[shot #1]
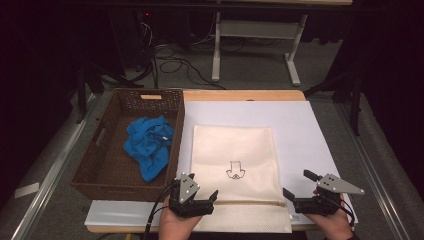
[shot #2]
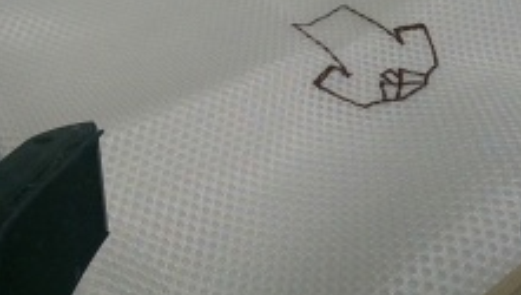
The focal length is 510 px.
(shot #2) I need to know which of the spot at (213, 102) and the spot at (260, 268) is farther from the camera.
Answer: The more distant is the spot at (213, 102).
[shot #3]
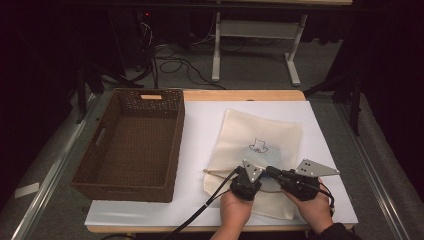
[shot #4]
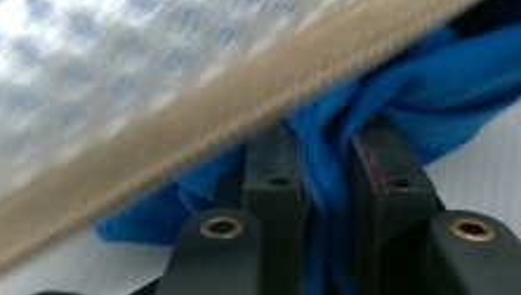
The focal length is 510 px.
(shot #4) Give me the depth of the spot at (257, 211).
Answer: I'd say 3.0 inches.
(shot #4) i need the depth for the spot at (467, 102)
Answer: Roughly 3.9 inches from the viewpoint.
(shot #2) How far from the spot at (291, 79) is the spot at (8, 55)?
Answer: It comes to 5.2 inches.
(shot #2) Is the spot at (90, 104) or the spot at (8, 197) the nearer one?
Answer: Going with the spot at (8, 197).
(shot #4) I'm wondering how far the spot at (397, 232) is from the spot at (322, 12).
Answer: 1.3 inches
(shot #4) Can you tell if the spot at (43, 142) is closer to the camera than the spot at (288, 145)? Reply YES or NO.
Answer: YES
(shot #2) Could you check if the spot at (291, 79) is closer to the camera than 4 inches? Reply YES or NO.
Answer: NO
